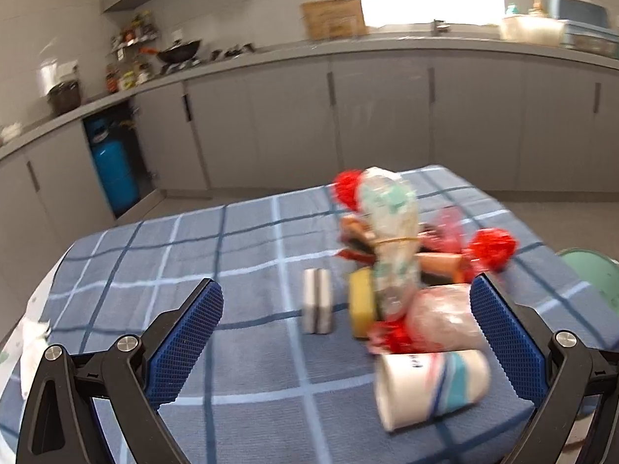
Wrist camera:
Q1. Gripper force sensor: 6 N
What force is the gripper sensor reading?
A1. 6 N

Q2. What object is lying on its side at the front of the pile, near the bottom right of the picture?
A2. A paper cup

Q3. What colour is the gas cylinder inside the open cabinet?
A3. The gas cylinder is blue.

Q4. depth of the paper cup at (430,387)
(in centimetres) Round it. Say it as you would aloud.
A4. Twenty centimetres.

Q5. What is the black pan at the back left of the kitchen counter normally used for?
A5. Cooking or frying food

